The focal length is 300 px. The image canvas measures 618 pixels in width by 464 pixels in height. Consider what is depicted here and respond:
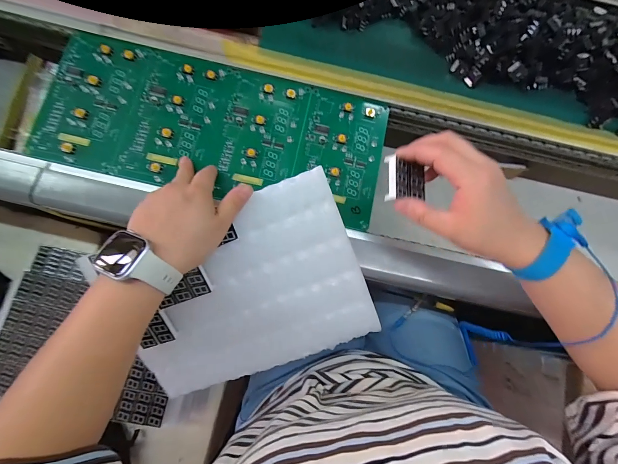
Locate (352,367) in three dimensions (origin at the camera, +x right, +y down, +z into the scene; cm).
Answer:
(5.5, 17.2, 38.3)

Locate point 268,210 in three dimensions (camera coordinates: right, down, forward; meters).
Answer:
(-0.043, -0.023, 0.319)

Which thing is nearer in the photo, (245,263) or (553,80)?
(245,263)

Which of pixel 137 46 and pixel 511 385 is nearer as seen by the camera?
pixel 137 46

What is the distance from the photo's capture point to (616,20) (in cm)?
39.0

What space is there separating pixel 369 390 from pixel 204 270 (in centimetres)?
22.8

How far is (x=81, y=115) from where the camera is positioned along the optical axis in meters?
0.353

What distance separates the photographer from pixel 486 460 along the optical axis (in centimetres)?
20.5

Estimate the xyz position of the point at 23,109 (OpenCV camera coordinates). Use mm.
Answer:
(-413, -176, 435)

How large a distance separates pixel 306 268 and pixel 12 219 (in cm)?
59.6

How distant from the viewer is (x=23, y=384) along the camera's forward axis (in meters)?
0.225

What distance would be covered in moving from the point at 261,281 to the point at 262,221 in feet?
0.212

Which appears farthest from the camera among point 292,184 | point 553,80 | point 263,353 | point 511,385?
point 511,385

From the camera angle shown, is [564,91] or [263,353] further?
[564,91]

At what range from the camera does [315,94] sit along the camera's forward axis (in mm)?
381

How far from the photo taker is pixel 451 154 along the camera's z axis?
0.246 meters

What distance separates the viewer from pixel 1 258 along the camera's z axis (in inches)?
21.10

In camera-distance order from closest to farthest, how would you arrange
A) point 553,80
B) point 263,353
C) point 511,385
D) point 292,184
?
point 292,184 < point 263,353 < point 553,80 < point 511,385

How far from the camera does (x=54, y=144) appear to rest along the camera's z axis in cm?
34.9

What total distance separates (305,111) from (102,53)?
25.8 cm

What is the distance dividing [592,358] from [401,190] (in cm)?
23.4

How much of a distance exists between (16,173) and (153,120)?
151 mm

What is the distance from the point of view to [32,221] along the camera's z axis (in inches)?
22.23
